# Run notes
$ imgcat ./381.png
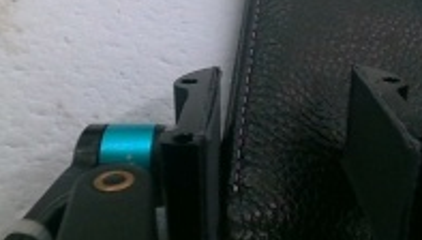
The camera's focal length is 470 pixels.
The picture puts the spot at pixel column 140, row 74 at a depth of 0.118 metres.
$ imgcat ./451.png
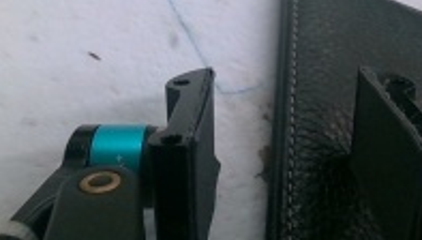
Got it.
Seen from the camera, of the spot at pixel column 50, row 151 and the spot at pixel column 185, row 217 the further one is the spot at pixel column 50, row 151.
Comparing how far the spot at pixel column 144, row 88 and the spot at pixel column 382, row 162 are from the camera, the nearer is the spot at pixel column 382, row 162.
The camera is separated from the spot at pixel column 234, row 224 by 0.106 metres.
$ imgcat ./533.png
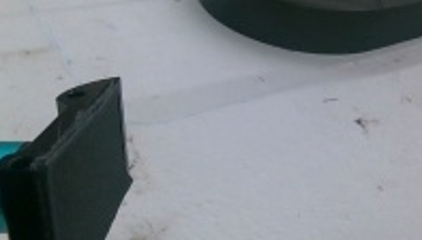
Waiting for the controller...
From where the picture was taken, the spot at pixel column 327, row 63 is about 0.272 metres away.
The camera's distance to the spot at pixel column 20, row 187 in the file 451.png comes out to 0.098 metres.
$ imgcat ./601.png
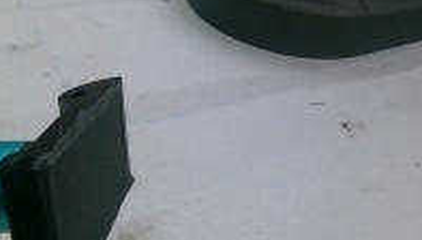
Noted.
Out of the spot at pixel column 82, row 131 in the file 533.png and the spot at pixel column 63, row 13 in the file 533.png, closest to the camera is the spot at pixel column 82, row 131 in the file 533.png.
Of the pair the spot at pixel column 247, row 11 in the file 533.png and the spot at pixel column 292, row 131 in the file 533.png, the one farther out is the spot at pixel column 247, row 11 in the file 533.png.
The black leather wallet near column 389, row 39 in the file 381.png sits 0.136 metres from the camera.
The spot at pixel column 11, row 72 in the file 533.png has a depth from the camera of 0.238 metres.
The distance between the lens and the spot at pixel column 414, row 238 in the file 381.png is 0.074 metres.
